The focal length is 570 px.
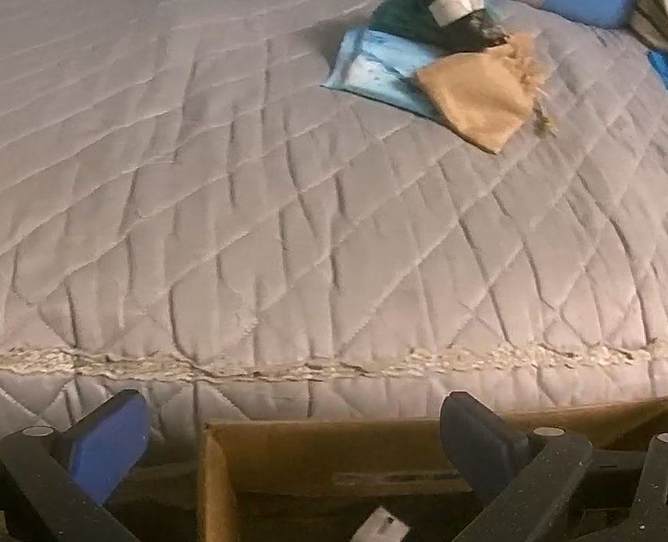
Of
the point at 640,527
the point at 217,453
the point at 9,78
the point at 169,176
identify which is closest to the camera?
the point at 640,527

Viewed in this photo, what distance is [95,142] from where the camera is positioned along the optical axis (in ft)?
1.131

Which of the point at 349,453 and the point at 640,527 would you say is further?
the point at 349,453

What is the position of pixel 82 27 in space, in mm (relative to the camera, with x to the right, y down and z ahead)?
(-225, -223, 445)

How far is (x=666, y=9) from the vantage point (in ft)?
2.027

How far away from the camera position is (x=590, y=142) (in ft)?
1.511

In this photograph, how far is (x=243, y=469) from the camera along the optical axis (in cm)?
25.4

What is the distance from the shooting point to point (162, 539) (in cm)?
31.3

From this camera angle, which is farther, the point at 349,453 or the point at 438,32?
the point at 438,32

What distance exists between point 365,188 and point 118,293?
0.555 ft

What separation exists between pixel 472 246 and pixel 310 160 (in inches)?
4.73

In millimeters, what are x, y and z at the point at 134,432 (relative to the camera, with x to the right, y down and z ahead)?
(-44, 36, 117)

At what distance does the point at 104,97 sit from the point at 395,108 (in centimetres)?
22.6

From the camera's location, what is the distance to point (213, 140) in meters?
0.367

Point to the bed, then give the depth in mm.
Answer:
(162, 189), 327 mm

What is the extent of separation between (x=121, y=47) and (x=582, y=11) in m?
0.594

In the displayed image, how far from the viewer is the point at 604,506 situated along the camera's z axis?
8.4 cm

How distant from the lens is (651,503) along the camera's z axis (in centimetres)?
6.8
